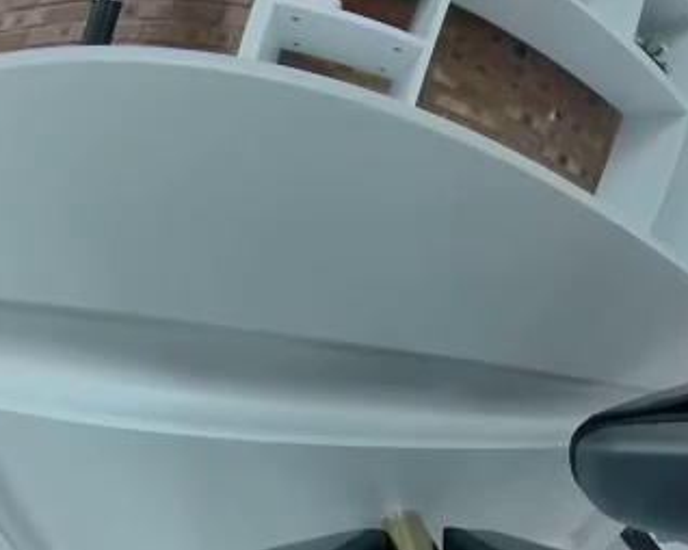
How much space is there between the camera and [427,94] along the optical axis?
0.85m

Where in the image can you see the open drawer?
(265,234)

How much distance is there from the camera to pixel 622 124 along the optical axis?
0.82 metres

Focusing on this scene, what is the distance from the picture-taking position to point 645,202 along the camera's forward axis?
2.329 feet

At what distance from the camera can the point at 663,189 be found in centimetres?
66.2
